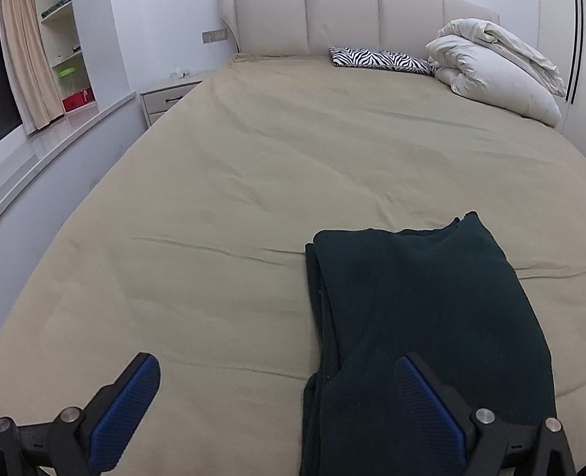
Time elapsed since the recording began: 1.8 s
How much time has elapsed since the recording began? The elapsed time since the recording began is 1.8 seconds.
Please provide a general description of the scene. The photo shows a bedroom with a large bed covered in beige fabric and a pale headboard at the far end. A dark piece of fabric lies on the bed near the camera, while bedding is gathered by the headboard. A window ledge and shelves are visible on the left, and the gripper's fingers appear at the bottom edge.
Could you check which is nearer to the camera, the zebra-print pillow at <382, 60> or the dark green knit garment at <424, 334>? The dark green knit garment.
Tell me which of the beige bed sheet at <228, 208> and the nightstand at <167, 96> sits nearer to the lens. The beige bed sheet.
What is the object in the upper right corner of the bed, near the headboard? A folded white duvet
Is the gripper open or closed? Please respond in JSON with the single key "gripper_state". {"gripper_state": "open"}
